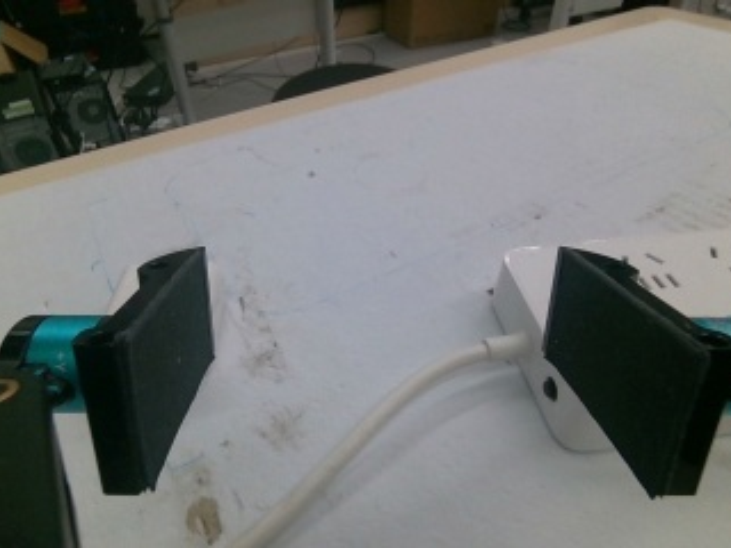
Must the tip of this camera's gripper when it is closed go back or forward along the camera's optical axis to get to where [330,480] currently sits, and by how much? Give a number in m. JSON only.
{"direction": "forward", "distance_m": 0.066}

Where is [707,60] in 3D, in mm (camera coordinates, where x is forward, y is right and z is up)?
(491, 325, 204)

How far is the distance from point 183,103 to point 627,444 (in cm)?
181.9

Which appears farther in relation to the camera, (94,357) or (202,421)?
(202,421)

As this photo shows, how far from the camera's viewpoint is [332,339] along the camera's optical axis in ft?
0.767

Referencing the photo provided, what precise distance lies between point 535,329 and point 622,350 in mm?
117

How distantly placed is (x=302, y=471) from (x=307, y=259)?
0.124 m

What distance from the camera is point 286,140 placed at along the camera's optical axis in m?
0.381

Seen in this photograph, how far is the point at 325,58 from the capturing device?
1.873 meters

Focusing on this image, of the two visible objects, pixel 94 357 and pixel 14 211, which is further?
pixel 14 211

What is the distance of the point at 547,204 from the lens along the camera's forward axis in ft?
1.034

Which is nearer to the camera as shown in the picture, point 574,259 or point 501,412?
point 574,259

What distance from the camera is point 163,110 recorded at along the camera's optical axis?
191.4 cm

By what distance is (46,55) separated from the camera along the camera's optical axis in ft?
6.695

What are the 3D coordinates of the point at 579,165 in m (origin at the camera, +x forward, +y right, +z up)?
(0.349, 0.146, 0.075)

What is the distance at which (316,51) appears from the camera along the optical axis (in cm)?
206.9

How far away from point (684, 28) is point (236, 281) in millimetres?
588

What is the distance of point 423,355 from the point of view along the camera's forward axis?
227mm

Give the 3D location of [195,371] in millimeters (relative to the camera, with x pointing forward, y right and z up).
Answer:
(95, -33, -19)

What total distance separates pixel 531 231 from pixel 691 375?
0.231 meters

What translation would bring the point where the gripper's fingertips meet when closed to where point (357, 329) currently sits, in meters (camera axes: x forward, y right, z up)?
(0.124, -0.007, -0.019)

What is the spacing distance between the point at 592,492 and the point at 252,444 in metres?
0.127

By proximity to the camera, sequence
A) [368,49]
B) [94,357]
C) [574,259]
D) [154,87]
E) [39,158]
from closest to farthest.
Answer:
[94,357] < [574,259] < [39,158] < [154,87] < [368,49]

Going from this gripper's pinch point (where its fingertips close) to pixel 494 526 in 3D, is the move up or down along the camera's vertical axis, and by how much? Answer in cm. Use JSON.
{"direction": "down", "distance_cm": 7.9}

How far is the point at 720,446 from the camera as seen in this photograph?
19.4 centimetres

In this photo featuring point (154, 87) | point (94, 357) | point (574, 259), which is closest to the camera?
point (94, 357)

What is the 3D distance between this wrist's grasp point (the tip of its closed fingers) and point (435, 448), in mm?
102
